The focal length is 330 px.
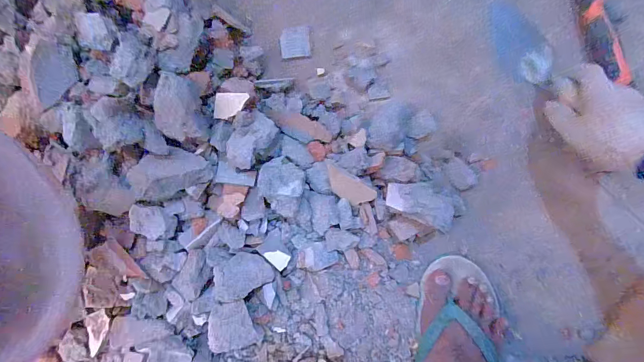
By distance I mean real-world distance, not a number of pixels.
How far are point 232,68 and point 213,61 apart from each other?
0.024 m

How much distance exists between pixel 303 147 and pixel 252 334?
0.258m

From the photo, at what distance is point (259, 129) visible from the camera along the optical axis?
0.406 metres

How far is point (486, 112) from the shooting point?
1.558 feet

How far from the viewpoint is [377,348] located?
1.509 feet

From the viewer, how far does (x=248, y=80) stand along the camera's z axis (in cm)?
44.9

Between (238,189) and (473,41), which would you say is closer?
(238,189)

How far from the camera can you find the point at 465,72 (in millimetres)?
476

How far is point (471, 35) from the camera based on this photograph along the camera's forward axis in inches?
19.14

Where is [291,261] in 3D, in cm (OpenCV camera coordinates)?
(-4.1, 11.0, 45.6)

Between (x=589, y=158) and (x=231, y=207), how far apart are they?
485mm

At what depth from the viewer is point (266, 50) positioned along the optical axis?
1.533 ft

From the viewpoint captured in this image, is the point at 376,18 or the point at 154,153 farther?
the point at 376,18

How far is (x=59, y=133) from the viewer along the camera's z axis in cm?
37.9

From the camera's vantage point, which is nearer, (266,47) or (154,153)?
(154,153)

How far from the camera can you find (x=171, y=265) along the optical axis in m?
0.410

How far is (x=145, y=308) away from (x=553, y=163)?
0.580 meters

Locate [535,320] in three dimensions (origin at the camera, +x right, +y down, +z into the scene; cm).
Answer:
(29.5, 19.3, 46.0)

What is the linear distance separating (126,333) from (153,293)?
2.66 inches

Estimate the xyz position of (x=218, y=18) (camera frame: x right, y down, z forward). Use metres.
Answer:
(-0.139, -0.218, 0.449)

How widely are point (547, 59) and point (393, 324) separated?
0.429 meters
